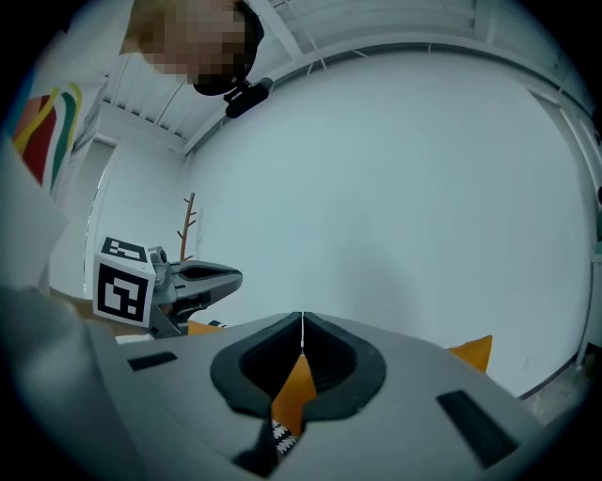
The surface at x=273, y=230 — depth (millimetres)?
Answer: ~732mm.
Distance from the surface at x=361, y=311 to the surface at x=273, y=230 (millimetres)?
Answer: ~557mm.
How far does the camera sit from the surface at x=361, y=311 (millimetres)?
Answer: ~499mm.
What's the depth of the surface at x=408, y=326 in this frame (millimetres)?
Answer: ~410mm.
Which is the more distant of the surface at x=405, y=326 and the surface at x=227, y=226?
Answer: The surface at x=227, y=226.
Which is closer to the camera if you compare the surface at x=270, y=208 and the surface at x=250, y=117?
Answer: The surface at x=270, y=208.
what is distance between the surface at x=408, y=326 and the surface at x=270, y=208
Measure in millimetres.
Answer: ~842mm.
